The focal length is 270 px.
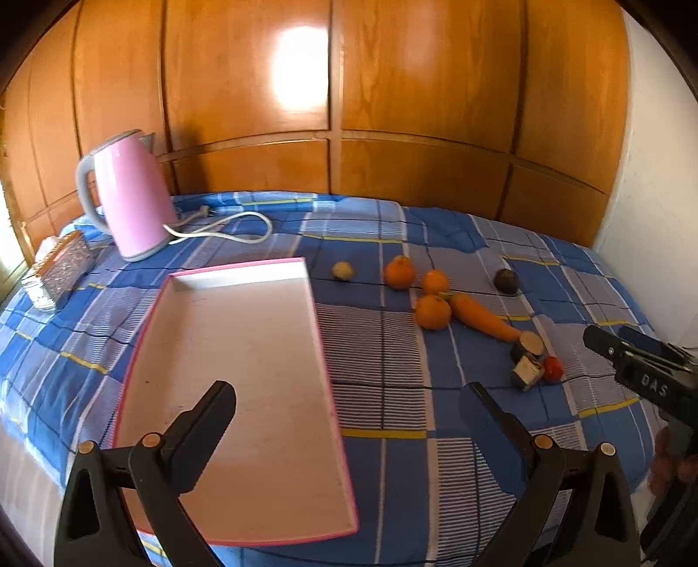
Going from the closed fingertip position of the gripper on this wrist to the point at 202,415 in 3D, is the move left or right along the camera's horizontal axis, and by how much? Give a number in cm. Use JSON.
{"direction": "left", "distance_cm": 4.9}

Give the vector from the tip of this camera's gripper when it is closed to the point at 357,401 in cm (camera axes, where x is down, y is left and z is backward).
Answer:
(4.9, -1.0, -8.9)

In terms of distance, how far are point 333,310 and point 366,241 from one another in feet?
0.56

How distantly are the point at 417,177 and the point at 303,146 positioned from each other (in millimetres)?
241

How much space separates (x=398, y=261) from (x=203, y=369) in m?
0.26

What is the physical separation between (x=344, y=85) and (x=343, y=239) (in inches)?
12.17

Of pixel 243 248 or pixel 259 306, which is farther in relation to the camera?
pixel 243 248

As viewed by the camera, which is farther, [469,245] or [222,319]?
[469,245]

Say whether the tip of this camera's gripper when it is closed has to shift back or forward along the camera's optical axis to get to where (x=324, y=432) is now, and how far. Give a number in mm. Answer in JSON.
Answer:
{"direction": "forward", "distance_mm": 65}

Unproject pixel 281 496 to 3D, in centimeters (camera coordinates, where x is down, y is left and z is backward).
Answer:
(13.9, 4.7, -15.3)

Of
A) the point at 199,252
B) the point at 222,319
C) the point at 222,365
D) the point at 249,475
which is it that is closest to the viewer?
the point at 249,475

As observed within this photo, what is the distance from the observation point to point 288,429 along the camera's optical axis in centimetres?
19.5

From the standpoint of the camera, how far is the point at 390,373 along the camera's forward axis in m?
0.24

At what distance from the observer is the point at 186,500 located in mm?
136

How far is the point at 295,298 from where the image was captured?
31.5 cm

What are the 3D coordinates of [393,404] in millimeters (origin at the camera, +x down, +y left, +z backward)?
(87, -41, -218)

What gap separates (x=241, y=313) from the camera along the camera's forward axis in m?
0.29

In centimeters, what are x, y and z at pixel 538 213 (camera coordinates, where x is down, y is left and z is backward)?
(-22.6, -47.9, -51.1)

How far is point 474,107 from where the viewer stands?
1.247ft

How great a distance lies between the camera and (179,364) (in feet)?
0.76

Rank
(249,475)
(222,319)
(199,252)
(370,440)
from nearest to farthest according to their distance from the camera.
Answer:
(249,475) → (370,440) → (222,319) → (199,252)

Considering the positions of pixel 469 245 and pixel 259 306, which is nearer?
pixel 259 306

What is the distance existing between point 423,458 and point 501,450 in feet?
0.45

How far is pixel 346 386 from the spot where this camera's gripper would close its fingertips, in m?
0.11

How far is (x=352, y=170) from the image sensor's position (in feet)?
1.65

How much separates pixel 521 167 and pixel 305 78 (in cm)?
49.0

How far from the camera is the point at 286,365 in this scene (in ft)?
0.80
